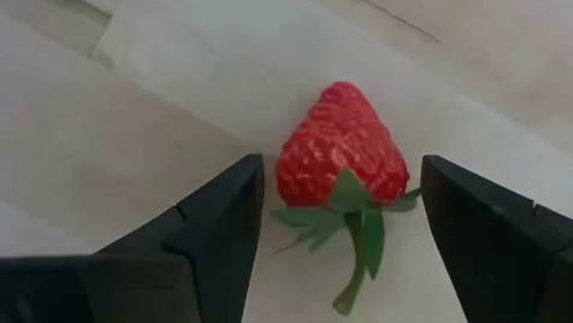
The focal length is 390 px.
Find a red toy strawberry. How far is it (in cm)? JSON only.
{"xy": [340, 168], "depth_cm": 9.5}
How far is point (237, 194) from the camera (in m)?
0.08
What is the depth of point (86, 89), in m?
0.10
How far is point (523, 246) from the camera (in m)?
0.06
